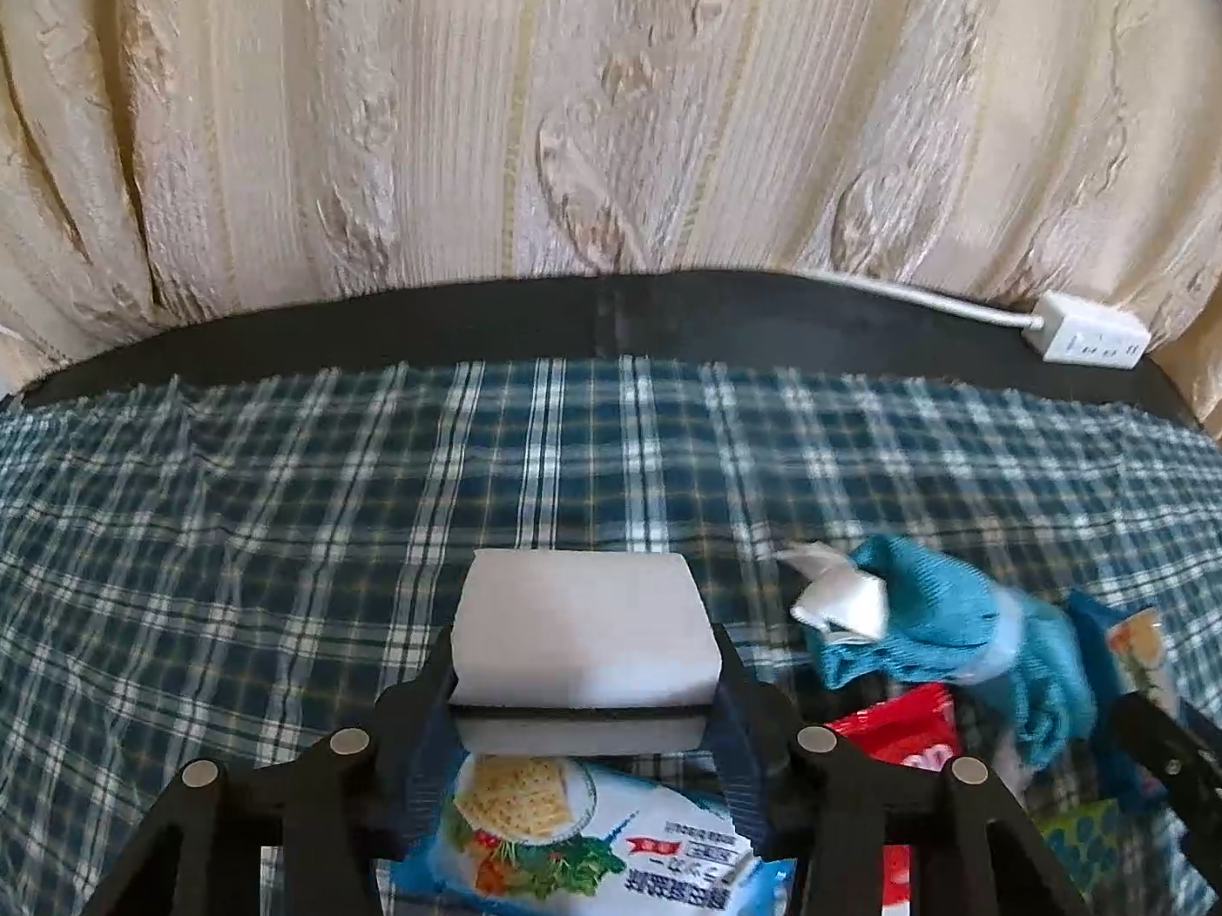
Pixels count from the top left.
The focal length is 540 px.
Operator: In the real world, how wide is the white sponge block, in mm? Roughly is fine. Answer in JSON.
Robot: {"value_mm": 52}
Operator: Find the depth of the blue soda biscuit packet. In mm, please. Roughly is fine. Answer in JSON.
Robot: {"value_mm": 100}
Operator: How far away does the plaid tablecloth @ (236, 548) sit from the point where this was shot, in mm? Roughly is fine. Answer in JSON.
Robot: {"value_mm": 178}
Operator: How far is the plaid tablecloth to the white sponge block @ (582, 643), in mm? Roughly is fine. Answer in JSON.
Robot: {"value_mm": 159}
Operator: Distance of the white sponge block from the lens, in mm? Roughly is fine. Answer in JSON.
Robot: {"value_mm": 98}
